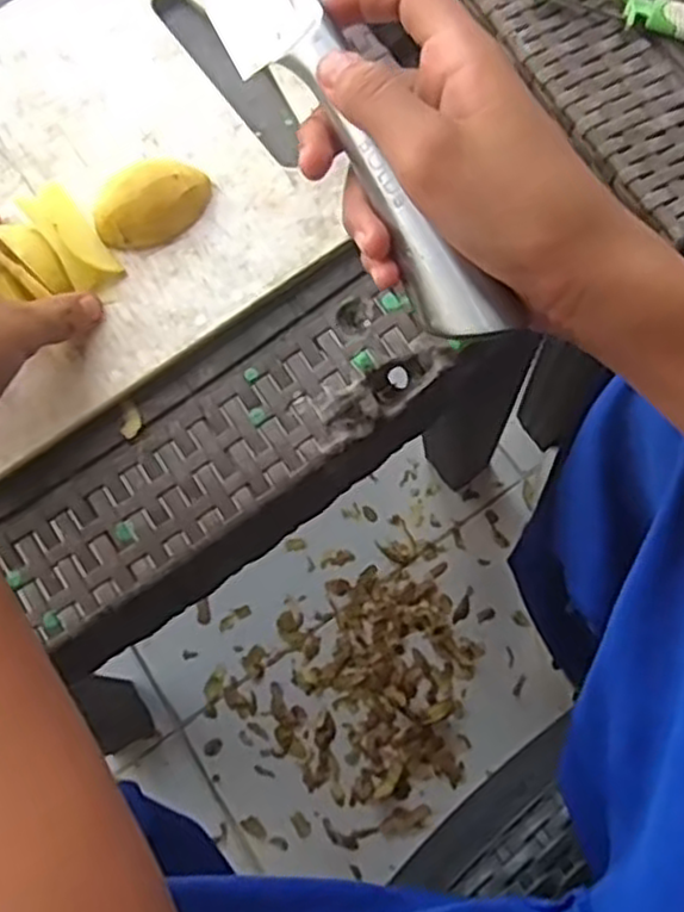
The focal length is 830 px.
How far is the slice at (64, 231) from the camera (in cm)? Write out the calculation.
Opposite edges: (38, 189), (108, 288)
True size ~ 5.9 cm
Size in pixels = sqrt((108 - 38)**2 + (288 - 189)**2) = 121 px
Distance = focal length * true size / size in pixels = 830 * 5.9 / 121 = 40.5 cm
